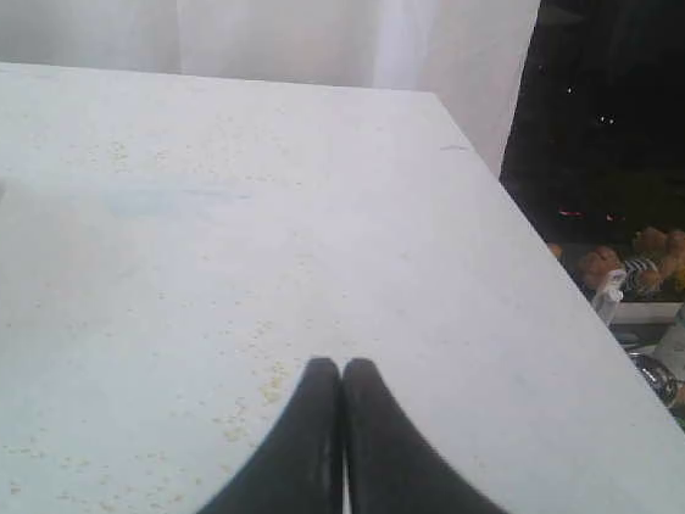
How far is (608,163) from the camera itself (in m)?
2.112

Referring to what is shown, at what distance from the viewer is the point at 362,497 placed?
0.083 meters

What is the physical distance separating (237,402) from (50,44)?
556mm

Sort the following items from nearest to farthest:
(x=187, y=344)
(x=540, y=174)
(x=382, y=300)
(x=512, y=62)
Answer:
(x=187, y=344) < (x=382, y=300) < (x=512, y=62) < (x=540, y=174)

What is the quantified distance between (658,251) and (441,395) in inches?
57.12

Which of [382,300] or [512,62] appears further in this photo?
[512,62]

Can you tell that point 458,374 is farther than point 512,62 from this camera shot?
No

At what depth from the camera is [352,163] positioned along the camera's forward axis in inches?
22.03

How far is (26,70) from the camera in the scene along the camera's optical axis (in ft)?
2.107

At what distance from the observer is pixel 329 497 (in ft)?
0.241

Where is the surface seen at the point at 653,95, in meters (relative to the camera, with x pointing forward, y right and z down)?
(2.193, 1.119, -0.582)

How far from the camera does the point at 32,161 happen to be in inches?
19.27

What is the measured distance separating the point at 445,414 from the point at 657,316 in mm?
1375

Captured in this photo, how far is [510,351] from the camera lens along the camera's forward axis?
0.375 metres

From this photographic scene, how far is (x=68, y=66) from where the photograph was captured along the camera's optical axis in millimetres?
693

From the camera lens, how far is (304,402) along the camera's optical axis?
3.82 inches

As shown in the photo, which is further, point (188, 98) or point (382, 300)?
point (188, 98)

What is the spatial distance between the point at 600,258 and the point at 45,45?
4.339 ft

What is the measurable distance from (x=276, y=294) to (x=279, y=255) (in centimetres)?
4.3

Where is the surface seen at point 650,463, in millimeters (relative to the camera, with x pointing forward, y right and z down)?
(320, 160, 107)

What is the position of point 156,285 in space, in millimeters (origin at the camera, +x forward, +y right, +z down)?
(383, -119, 18)

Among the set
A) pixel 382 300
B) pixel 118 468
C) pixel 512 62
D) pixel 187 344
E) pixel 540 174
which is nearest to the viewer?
pixel 118 468

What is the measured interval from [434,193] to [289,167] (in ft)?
0.430
